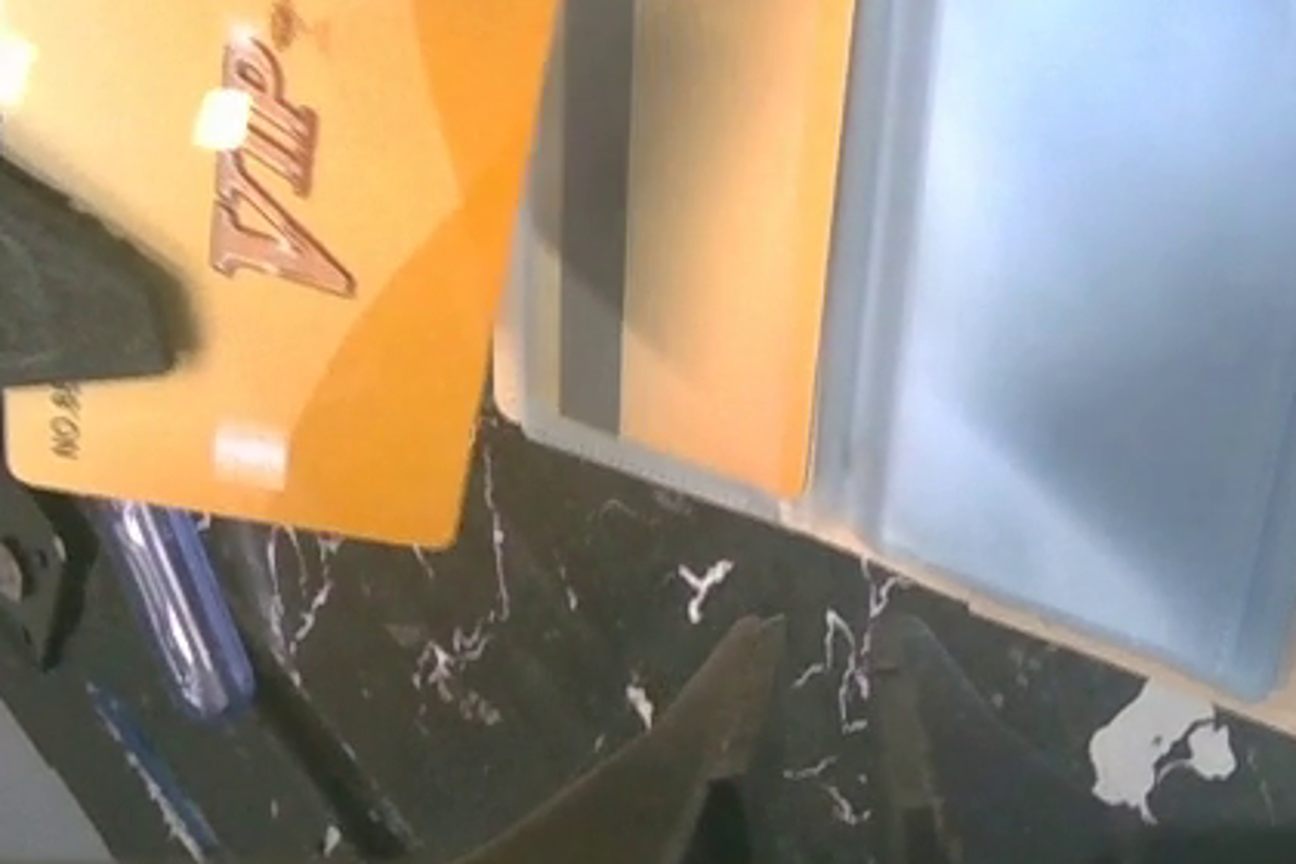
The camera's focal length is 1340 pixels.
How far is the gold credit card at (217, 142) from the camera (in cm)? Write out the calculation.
Physical size ≈ 5.4 cm
Edges: (2, 109), (521, 190)
Apparent size = √((521 - 2)² + (190 - 109)²) = 525 px
Distance = focal length · physical size / apparent size = 1340 · 5.4 / 525 = 13.8 cm
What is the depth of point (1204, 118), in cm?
15.4
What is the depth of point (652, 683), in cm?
25.1
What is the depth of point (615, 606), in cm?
25.1
